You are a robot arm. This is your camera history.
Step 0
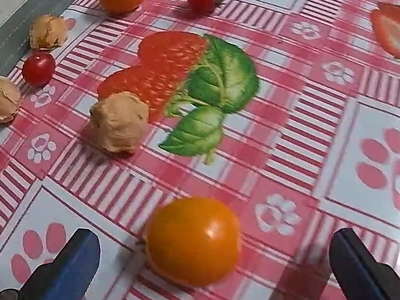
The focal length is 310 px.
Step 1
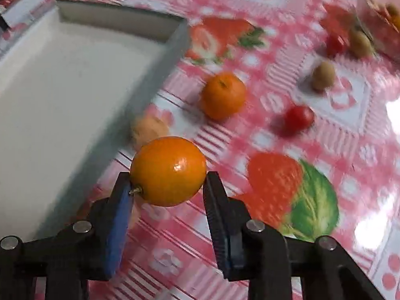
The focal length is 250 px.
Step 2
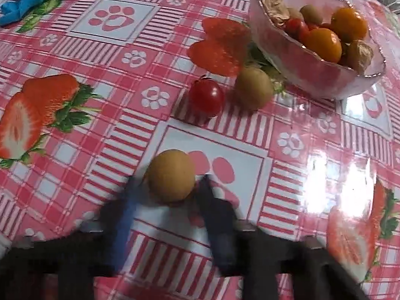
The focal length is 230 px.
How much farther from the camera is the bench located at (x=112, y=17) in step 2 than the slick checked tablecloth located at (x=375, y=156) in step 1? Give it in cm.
5.6 cm

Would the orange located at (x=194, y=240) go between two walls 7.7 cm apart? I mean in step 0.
yes

